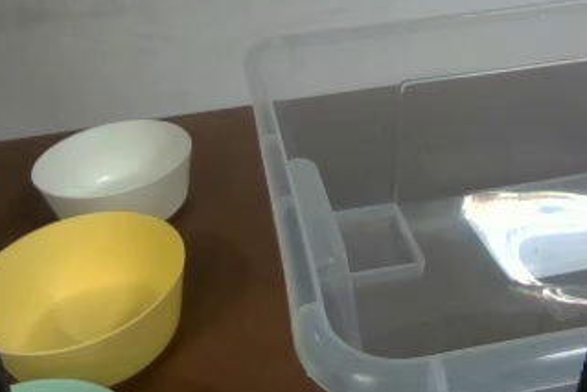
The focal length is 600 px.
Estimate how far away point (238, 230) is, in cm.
43.3
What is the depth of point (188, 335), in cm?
34.5
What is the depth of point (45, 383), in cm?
26.2
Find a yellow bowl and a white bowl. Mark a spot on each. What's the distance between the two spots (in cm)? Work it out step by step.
Yellow bowl: pixel (72, 299), depth ~ 37.3 cm
White bowl: pixel (113, 168), depth ~ 49.9 cm
Offset across the image ~ 8.2 cm
Depth offset = 49.9 - 37.3 = 12.6 cm
Distance = sqrt(offset across the image**2 + depth offset**2) = sqrt(8.2**2 + 12.6**2) = 15.0 cm
